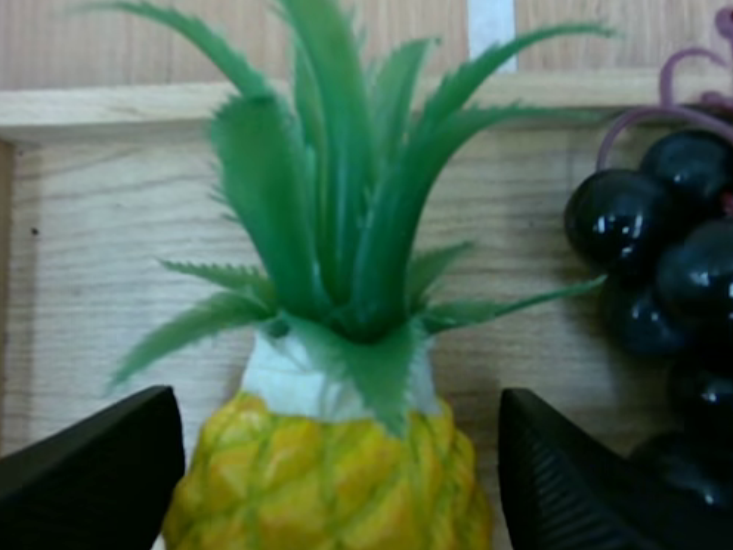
Question: Along the viewing direction, how far away is the spot at (457, 348)? A rough figure will do.
Answer: 0.13 metres.

Question: depth of the spot at (371, 34)
A rough figure will do.
Answer: 0.15 metres.

Question: How far is the spot at (557, 340) from the spot at (421, 37)? A rough figure will do.
Answer: 0.08 metres.

Question: Work out how far the spot at (135, 240) is from the camera's viewpoint. A rough figure will do.
Answer: 0.15 metres.

Question: Between the spot at (105, 271) and the spot at (642, 376), which is further from where the shot was taken?
Answer: The spot at (105, 271).

Question: how far away is the spot at (421, 37) from the camera in this shot
A rough figure will do.
Answer: 0.15 metres.

Question: Checking: how far is the spot at (557, 340) from my camera right now? A rough figure will do.
Answer: 0.13 metres.

Question: Straight-line distance, the spot at (371, 34) to the spot at (135, 240)? A rough figure will do.
Answer: 0.08 metres.

